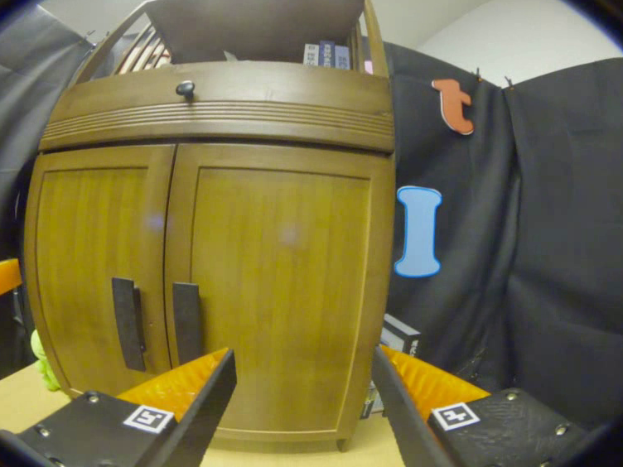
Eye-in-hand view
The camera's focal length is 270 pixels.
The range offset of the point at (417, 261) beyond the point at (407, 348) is 31 cm.
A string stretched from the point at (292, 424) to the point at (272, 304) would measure 25 cm.
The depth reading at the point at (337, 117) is 33 cm.
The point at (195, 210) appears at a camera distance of 31 cm.
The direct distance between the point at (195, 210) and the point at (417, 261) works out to 71 cm.
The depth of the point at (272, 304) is 32 cm.
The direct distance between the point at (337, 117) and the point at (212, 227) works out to 23 cm.
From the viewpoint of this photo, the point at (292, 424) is 33 cm away.
